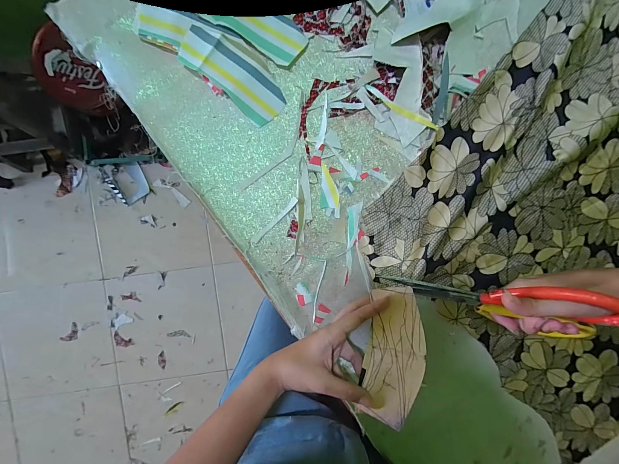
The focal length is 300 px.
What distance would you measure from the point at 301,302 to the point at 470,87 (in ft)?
1.101

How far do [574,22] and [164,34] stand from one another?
48.0 cm

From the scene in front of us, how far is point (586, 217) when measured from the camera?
37.6cm

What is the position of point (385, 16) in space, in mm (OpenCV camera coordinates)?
(93, -264, 361)

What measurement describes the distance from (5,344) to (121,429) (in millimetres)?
541

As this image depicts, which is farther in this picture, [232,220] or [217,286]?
[217,286]

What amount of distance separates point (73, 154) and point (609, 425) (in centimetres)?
145.2

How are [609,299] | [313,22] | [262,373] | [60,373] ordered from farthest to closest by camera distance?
[60,373] > [313,22] > [262,373] > [609,299]

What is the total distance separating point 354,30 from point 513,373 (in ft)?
1.563

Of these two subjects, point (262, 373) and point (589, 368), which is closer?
point (262, 373)

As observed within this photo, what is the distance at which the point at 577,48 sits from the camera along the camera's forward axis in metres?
0.357

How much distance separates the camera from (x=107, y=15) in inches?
13.56

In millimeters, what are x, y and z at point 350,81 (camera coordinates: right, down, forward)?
(50, -185, 363)

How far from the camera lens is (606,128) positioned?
35.0cm

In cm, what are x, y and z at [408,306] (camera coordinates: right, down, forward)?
(10.9, 8.2, 32.5)

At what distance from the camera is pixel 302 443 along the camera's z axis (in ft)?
1.125

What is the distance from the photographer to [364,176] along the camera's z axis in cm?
36.9

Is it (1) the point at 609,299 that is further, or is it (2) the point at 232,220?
(2) the point at 232,220

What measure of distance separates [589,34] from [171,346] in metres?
1.324

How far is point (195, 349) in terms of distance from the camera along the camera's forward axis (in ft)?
3.645

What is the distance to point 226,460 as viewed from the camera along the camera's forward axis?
0.273 metres

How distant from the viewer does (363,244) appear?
36.8 cm

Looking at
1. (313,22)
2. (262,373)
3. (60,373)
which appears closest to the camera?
(262,373)
